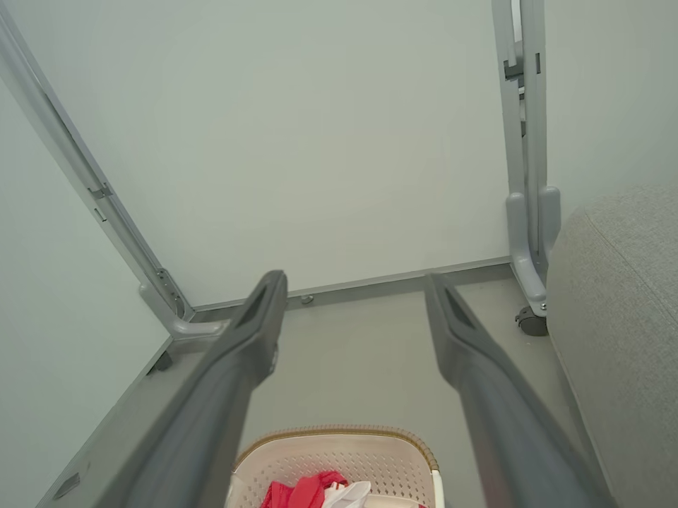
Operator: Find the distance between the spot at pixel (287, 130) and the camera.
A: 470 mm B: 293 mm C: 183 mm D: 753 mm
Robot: D: 753 mm
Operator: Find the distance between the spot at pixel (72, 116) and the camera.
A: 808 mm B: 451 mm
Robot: A: 808 mm
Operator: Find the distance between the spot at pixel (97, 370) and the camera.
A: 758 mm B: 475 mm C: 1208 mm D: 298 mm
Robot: A: 758 mm
